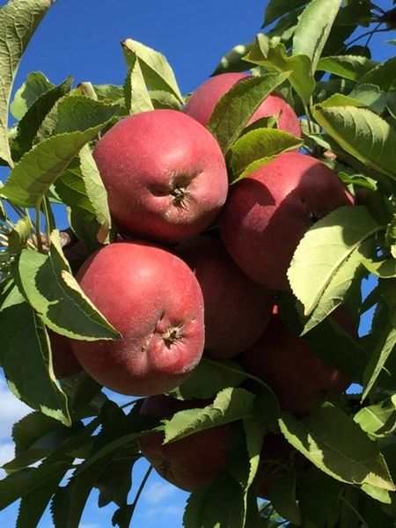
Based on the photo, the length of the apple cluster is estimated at 212 mm.
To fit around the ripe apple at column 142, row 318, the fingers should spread 75 mm.
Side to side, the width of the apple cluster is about 146 mm.
